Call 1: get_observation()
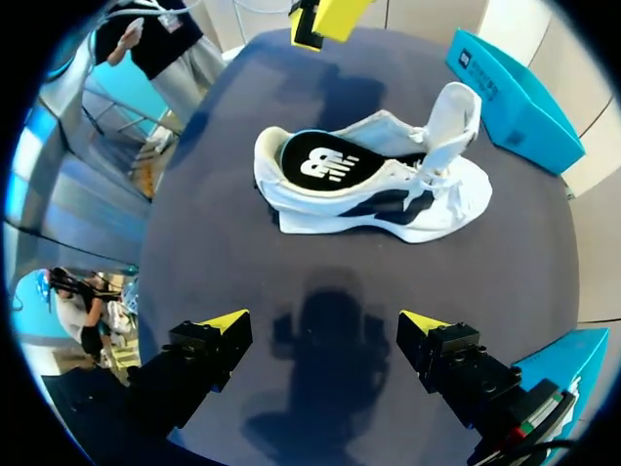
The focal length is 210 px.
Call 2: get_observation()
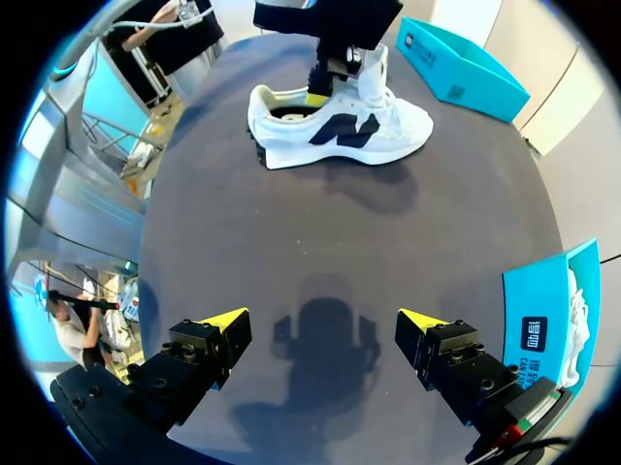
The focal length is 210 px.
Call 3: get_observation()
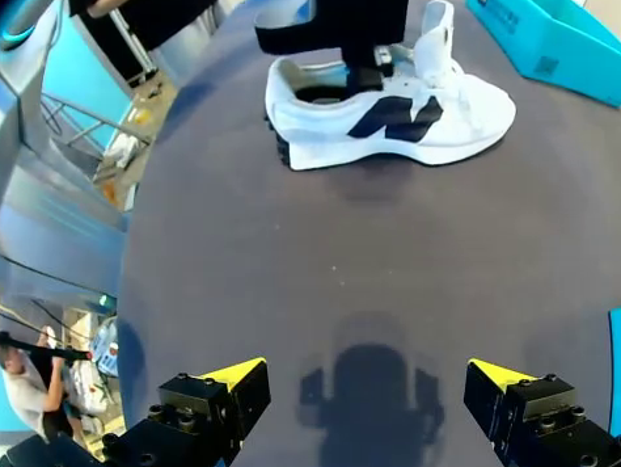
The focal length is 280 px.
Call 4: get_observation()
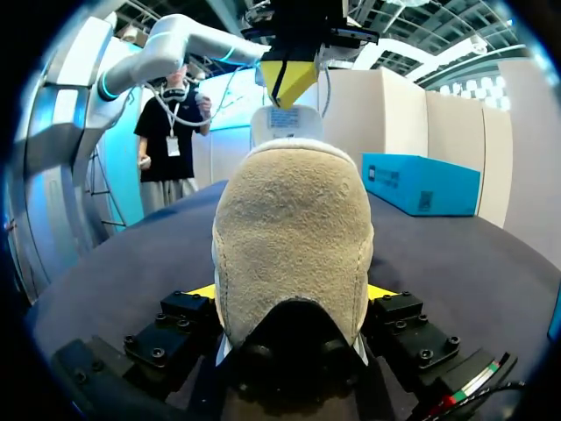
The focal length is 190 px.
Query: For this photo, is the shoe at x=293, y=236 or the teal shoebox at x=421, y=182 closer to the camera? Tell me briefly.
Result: I'd say the shoe.
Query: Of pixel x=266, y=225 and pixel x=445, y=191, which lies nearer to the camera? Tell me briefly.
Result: Pixel x=266, y=225, I think.
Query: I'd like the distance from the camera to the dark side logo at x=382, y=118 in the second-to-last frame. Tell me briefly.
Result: 24.3 centimetres or so.
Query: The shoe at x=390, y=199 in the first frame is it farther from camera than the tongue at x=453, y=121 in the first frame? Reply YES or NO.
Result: YES
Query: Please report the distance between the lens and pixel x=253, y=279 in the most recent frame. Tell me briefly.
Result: It's roughly 7.0 centimetres from the lens.
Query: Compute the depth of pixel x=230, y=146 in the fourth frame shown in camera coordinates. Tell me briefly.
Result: The depth is 176.4 centimetres.
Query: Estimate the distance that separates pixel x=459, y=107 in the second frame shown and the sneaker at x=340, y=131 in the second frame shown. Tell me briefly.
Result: They're about 39.1 centimetres apart.
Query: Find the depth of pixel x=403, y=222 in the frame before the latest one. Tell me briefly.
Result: Somewhere near 26.8 centimetres.
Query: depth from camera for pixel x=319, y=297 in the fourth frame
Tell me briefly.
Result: Roughly 6.8 centimetres.
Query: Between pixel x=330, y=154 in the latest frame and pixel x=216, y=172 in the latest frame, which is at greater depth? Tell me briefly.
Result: Pixel x=216, y=172 in the latest frame is further.
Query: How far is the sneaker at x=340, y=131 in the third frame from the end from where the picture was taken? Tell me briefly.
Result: Somewhere near 23.8 centimetres.
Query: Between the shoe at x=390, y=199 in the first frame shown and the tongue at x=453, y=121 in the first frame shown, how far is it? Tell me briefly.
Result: roughly 9.0 centimetres
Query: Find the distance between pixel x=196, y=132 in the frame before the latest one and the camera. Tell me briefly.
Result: Its depth is about 39.4 centimetres.
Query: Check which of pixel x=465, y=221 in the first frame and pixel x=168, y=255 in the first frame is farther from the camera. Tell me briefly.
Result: My answer is pixel x=168, y=255 in the first frame.
